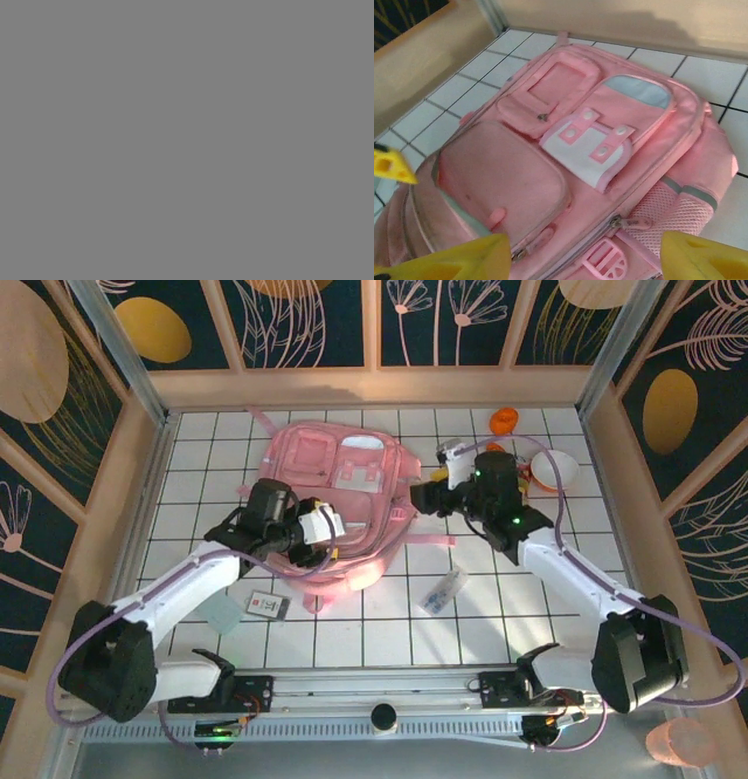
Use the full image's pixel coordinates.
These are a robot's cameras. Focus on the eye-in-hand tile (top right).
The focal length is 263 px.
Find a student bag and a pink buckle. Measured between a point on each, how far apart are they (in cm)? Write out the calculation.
Student bag: at (565, 140), depth ≈ 32.6 cm
Pink buckle: at (604, 261), depth ≈ 23.4 cm
Difference in the image plane ≈ 11.8 cm
Depth difference = 32.6 − 23.4 = 9.2 cm
Total distance = √(difference in the image plane² + depth difference²) = √(11.8² + 9.2²) = 15.0 cm
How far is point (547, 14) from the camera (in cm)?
64.2
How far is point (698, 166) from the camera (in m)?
0.271
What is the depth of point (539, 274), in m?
0.233
